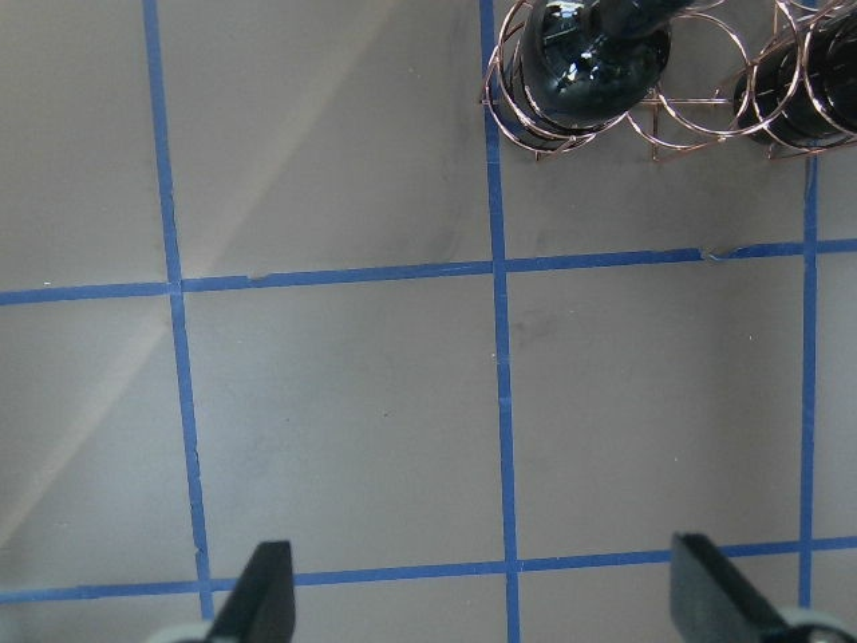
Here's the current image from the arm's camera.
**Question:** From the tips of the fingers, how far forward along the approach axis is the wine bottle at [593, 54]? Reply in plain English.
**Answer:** The wine bottle at [593, 54] lies ahead of the gripper tips, along the gripper axis, by 13.5 cm.

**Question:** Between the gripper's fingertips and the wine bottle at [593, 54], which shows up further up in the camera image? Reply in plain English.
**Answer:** In the camera image, the wine bottle at [593, 54] appears further up.

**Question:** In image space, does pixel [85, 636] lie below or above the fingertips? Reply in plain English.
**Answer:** Pixel [85, 636] appears below the fingertips in the image.

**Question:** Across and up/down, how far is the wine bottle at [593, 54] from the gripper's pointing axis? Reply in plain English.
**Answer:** To line the gripper up with the wine bottle at [593, 54] in its own frame, it should move 6.1 cm right and 16.8 cm up.

